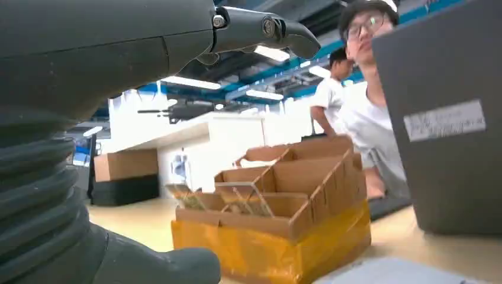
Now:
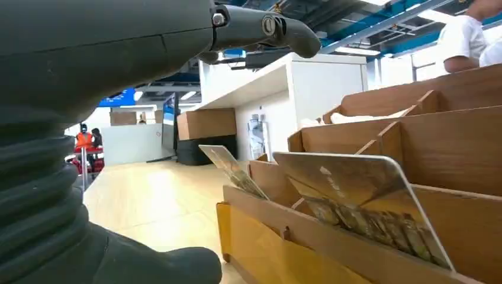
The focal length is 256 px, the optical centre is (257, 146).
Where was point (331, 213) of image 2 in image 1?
[238, 208]
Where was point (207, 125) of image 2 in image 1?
[129, 165]
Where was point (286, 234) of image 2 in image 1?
[219, 224]
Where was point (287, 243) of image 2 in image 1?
[220, 229]
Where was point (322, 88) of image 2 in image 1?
[234, 137]
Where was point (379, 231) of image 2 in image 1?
[253, 211]
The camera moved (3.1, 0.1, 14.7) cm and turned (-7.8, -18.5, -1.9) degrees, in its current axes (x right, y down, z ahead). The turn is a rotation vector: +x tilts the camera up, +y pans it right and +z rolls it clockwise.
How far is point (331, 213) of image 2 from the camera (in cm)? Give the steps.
Match in image 1: (238, 208)
Lens distortion: small
Without the rotation = (238, 208) rotated by (7.8, 18.5, 1.9) degrees = (320, 174)
Disparity in y = 174 - 213 = -39 px
Pixels from centre = 174 - 146 = 28 px
Depth = (focal length * move down - pixels from centre * move ahead) / disparity = (256 * 0.1 - 28 * 14.7) / (-39) = (25.6 - 411.6) / (-39) = -386 / (-39) = 9.9 cm
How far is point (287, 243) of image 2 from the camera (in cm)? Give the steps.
Match in image 1: (220, 229)
Lens distortion: small
Without the rotation = (220, 229) rotated by (7.8, 18.5, 1.9) degrees = (301, 192)
Disparity in y = 192 - 243 = -51 px
Pixels from centre = 192 - 146 = 46 px
Depth = (focal length * move down - pixels from centre * move ahead) / disparity = (256 * 0.1 - 46 * 14.7) / (-51) = (25.6 - 676.2) / (-51) = -650.6 / (-51) = 12.8 cm
